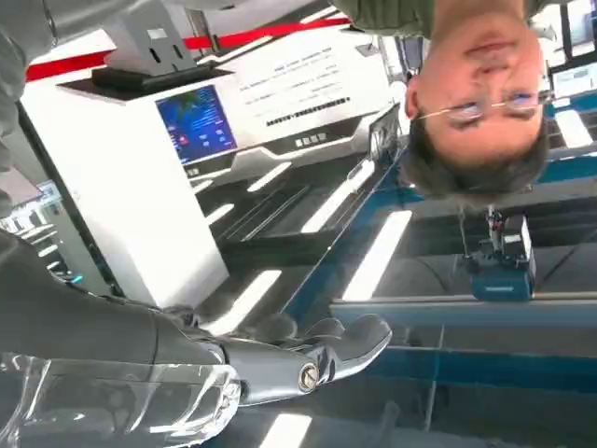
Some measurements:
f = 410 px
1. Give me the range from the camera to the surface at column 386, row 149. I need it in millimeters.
5144mm, roughly.
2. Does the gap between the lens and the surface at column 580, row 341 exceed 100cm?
Yes
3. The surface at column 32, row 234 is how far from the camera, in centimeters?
360.8cm or so.
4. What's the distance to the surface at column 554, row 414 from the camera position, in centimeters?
About 186.0cm.
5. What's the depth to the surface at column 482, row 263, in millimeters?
The surface at column 482, row 263 sits about 2029mm away.
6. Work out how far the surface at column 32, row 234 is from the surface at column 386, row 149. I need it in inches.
Straight line: 158.5in.
